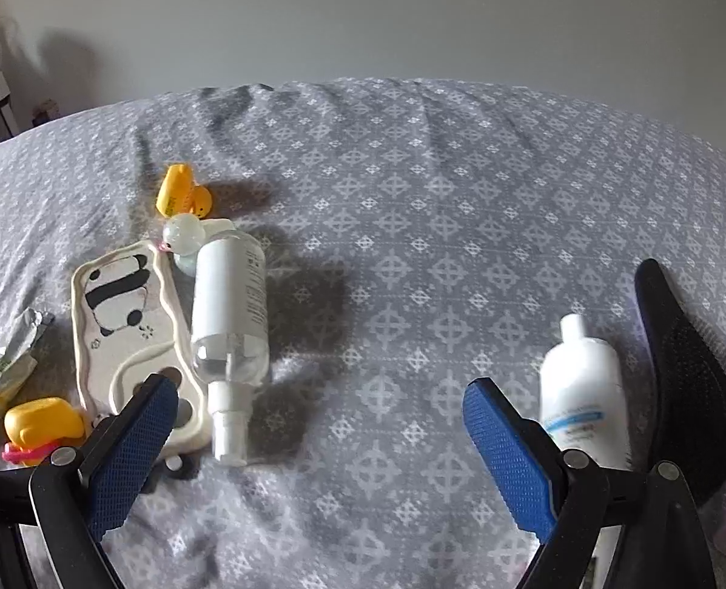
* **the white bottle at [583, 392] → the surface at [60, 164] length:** 515 millimeters.
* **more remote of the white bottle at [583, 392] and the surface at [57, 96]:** The surface at [57, 96].
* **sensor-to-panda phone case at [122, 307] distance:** 205 millimeters.
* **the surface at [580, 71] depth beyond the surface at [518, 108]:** 404 millimeters.
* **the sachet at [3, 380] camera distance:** 145 millimeters.
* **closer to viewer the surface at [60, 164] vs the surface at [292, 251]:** The surface at [292, 251].
